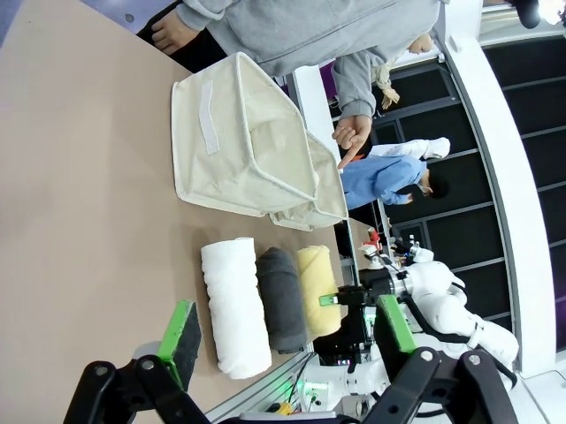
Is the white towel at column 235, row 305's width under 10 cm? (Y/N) Y
